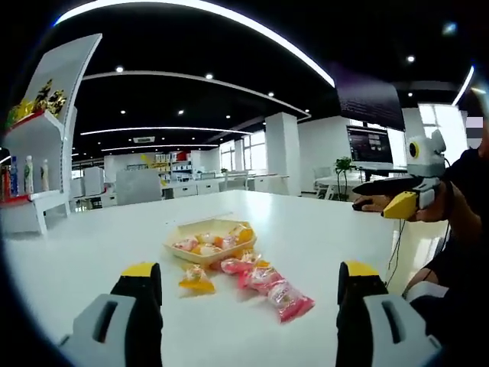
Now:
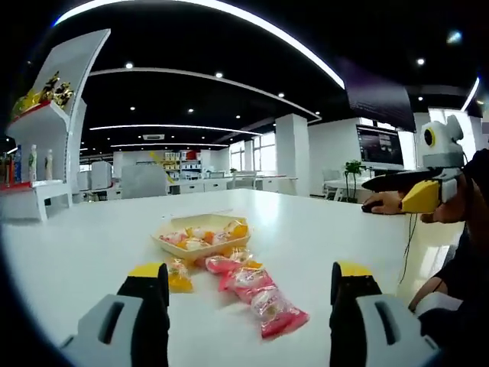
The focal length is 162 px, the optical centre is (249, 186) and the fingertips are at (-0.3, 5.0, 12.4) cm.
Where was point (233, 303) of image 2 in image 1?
[252, 297]
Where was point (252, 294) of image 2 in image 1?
[268, 288]
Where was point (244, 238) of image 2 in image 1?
[251, 241]
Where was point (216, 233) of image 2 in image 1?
[225, 238]
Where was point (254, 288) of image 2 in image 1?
[270, 283]
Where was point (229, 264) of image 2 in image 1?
[243, 265]
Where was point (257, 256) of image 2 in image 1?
[263, 255]
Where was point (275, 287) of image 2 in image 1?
[286, 281]
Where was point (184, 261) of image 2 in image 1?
[201, 265]
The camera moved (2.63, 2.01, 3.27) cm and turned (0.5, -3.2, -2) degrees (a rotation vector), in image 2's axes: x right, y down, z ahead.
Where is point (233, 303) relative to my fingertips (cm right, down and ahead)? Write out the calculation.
Same point in image 1: (252, 297)
Lens distortion: too large to triangulate
Depth: about 14.9 cm
Right of the camera: about -1.9 cm
Down from the camera: about 13.3 cm
Offset = (right, down, depth) - fingertips = (-1.9, 13.3, 14.9) - (-0.3, 5.0, 12.4) = (-1.6, 8.3, 2.5) cm
Is that point where the fingertips would close? no
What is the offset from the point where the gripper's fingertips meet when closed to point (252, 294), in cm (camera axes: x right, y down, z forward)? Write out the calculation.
Same point in image 1: (268, 288)
Lens distortion: too large to triangulate
Depth: about 14.0 cm
Right of the camera: about 0.3 cm
Down from the camera: about 11.1 cm
Offset = (right, down, depth) - fingertips = (0.3, 11.1, 14.0) - (-0.3, 5.0, 12.4) = (0.6, 6.1, 1.6) cm
Is that point where the fingertips would close? no
